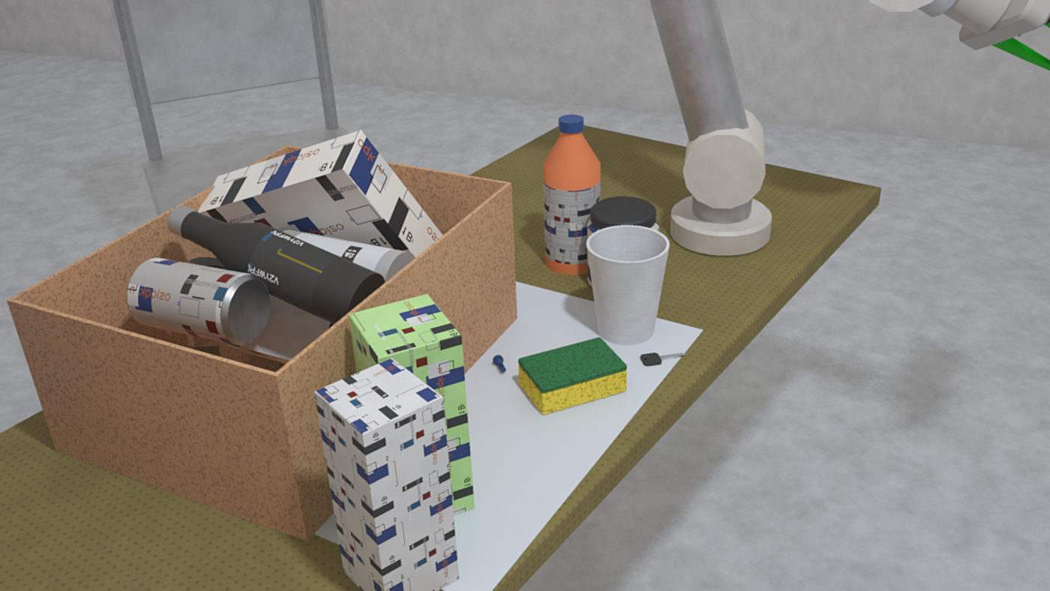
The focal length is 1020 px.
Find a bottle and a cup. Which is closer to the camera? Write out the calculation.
Bottle: at (281, 263), depth: about 94.2 cm
Cup: at (627, 282), depth: about 107.0 cm
Depths: 94.2 < 107.0
Closer: bottle
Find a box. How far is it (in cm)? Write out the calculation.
Location: (389, 479)
Opposite edges: (330, 488), (448, 468)
Span in the image = sqrt((448 - 330)^2 + (488 - 468)^2) = 120 px
True span: about 9.4 cm
Depth = focal length * true span / span in the image = 1020 * 9.4 / 120 = 79.9 cm
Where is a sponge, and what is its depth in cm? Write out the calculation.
Location: (572, 375)
Opposite edges: (523, 388), (623, 361)
Span in the image = sqrt((623 - 523)^2 + (388 - 361)^2) = 104 px
True span: about 10.5 cm
Depth = focal length * true span / span in the image = 1020 * 10.5 / 104 = 103.0 cm
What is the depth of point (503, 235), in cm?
110.2
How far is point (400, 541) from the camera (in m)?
0.765
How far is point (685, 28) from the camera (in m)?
1.184
